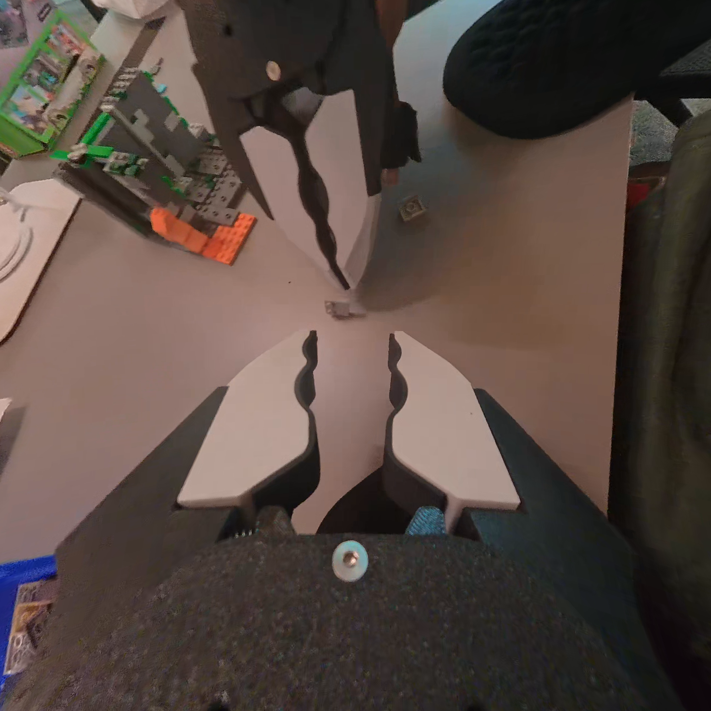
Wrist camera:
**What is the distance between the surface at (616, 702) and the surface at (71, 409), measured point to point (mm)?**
353 mm

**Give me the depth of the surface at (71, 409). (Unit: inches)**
10.1 in

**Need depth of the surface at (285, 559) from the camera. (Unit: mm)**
49 mm

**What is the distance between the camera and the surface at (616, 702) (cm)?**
3.7 cm

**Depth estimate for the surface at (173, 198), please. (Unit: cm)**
23.9 cm

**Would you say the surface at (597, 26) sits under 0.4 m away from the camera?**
Yes

